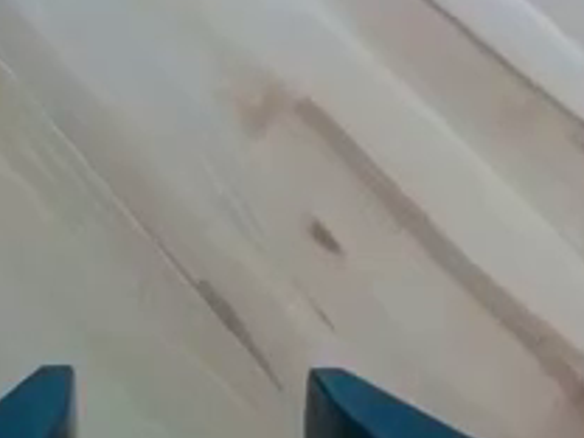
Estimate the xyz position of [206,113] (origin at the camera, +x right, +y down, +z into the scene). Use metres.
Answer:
(-0.049, -0.058, 0.508)

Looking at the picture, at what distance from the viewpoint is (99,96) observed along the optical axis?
510 millimetres

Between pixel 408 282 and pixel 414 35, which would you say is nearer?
pixel 408 282

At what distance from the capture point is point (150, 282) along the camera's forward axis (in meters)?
0.31

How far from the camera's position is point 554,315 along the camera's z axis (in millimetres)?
472

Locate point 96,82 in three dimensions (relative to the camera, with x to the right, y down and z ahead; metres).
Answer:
(-0.112, -0.078, 0.513)

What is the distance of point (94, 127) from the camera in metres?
0.50

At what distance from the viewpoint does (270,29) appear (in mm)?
532

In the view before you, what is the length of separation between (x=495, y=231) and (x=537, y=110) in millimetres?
75

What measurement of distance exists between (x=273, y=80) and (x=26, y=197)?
226mm

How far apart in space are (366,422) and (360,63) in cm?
44.8

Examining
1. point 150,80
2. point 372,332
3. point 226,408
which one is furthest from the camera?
point 150,80

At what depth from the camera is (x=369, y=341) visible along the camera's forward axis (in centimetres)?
46.2

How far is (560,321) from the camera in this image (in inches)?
18.58

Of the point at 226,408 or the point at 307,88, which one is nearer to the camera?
the point at 226,408

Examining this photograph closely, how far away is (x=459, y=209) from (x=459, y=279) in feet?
0.13

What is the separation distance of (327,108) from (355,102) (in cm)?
1.6

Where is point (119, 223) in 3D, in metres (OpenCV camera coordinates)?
(-0.062, 0.001, 0.319)

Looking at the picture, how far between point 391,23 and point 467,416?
223 millimetres

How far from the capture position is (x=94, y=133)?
49.9cm

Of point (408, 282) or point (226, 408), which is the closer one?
point (226, 408)

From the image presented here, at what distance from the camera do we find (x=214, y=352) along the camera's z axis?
0.30 meters

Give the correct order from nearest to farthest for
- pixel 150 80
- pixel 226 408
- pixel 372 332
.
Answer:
pixel 226 408
pixel 372 332
pixel 150 80
